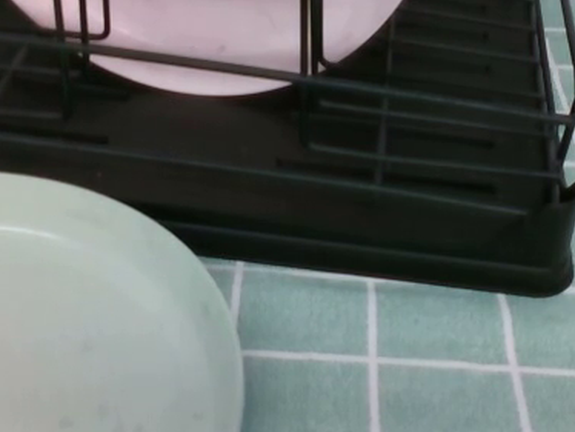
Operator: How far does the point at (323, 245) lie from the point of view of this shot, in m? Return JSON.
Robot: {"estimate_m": 0.346}
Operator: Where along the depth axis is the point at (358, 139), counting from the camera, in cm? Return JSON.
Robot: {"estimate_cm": 38.1}
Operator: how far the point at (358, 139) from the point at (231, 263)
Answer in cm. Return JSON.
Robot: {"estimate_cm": 7.6}
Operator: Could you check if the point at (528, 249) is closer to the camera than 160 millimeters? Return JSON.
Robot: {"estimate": false}
